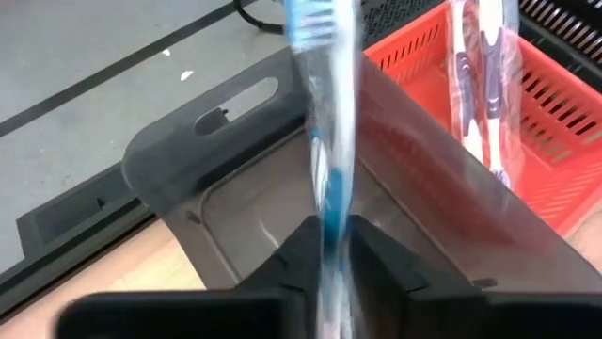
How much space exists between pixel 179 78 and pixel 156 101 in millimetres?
141

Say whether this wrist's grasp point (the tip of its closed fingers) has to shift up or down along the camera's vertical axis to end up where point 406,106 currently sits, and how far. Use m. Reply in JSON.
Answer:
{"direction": "up", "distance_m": 0.054}

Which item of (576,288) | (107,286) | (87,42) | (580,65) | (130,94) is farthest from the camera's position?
(87,42)

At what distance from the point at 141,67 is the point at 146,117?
27.6cm

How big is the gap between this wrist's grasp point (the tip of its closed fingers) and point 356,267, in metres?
0.021

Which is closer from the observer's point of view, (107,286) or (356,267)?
(356,267)

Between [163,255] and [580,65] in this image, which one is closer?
[163,255]

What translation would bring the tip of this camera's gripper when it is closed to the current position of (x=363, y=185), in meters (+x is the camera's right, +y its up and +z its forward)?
(0.034, 0.009, 0.115)

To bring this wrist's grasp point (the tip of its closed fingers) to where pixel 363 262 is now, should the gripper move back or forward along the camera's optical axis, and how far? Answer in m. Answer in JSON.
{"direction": "back", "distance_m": 0.025}

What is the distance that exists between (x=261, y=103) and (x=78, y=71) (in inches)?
63.03

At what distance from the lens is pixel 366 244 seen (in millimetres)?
81

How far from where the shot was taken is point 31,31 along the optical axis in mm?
1468

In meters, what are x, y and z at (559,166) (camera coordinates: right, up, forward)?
(0.184, 0.005, 0.217)

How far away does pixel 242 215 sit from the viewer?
0.707ft

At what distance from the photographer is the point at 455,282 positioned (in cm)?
6.1

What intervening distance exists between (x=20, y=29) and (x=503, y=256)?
2118mm

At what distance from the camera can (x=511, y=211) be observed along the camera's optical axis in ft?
0.451

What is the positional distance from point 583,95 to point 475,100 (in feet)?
0.200

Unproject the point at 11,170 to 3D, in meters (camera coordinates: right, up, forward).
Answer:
(-1.137, 0.006, 1.175)

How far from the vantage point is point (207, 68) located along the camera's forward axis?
134.6 cm

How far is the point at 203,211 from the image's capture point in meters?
0.216

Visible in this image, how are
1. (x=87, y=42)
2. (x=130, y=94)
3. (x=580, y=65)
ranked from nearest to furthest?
1. (x=580, y=65)
2. (x=130, y=94)
3. (x=87, y=42)

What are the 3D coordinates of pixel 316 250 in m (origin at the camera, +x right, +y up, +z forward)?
(0.003, -0.020, 0.078)

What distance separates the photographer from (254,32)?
4.658 feet

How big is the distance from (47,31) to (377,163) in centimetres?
192.6

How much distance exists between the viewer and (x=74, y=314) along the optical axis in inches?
1.43

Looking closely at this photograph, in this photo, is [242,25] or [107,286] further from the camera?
[242,25]
